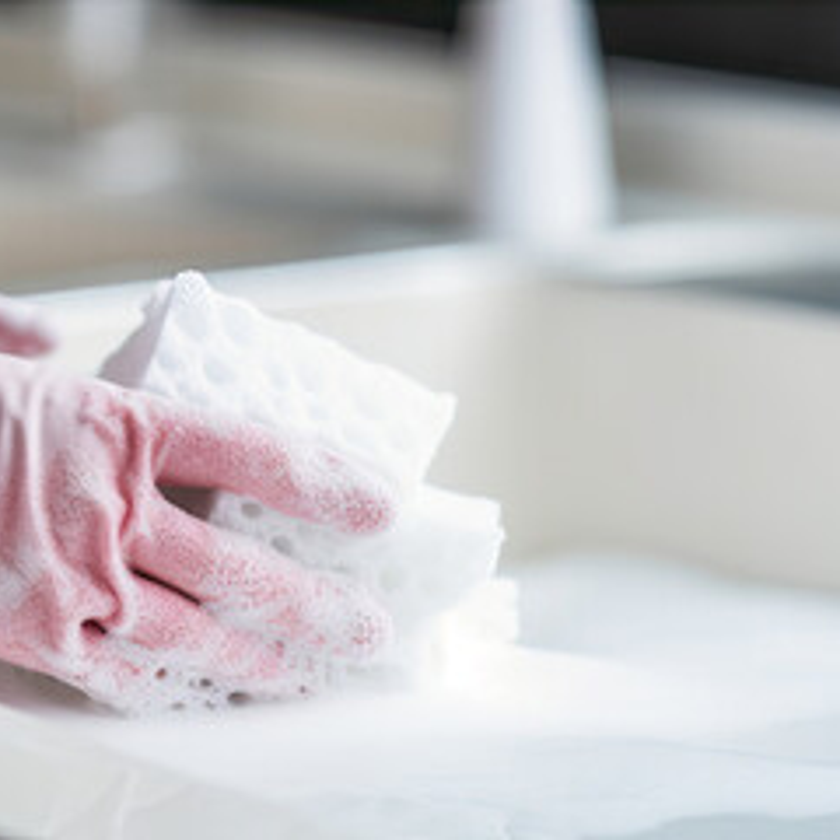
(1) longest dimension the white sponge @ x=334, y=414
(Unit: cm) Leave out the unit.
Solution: 13.3
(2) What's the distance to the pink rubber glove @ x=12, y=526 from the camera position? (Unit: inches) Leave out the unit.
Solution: 48.0
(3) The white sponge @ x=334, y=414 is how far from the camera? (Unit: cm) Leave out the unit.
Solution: 128.1
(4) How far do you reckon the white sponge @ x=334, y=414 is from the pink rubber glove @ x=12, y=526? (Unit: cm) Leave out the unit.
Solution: 11.7
